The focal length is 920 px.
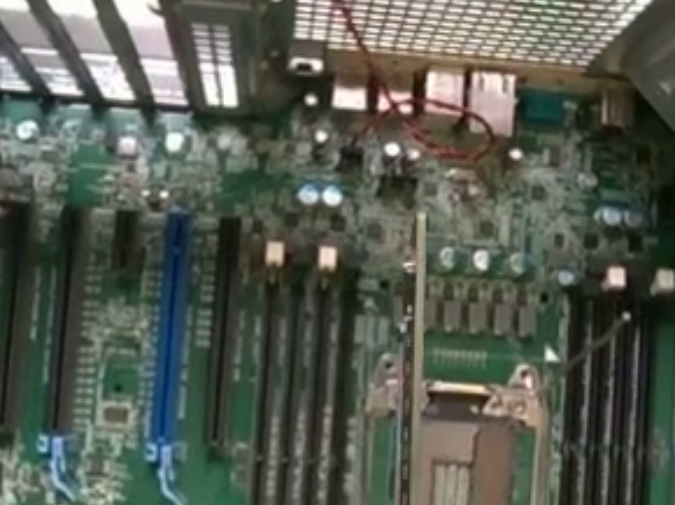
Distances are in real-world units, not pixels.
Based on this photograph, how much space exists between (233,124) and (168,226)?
51 mm

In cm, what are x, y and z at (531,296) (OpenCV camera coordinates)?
(8.0, 1.9, 37.8)

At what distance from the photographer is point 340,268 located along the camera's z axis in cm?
37.0

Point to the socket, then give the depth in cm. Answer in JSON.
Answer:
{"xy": [471, 464], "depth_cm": 36.5}

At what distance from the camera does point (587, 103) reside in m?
0.383

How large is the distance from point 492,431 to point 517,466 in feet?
0.058

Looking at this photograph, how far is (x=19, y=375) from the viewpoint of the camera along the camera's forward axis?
354 mm

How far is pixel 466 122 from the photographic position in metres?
0.358

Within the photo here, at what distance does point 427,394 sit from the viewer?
368 millimetres

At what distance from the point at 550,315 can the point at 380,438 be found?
0.087m

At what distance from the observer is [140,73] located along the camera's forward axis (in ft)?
1.108

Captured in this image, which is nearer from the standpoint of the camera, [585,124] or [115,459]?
[115,459]

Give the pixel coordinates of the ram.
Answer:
[422, 438]

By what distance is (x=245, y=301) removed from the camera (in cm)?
36.9

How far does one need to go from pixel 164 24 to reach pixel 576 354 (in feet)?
0.678

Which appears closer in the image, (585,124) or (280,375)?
(280,375)

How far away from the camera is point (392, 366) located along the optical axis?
370 millimetres

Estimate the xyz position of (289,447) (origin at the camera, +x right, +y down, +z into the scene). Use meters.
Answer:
(-0.019, 0.078, 0.360)
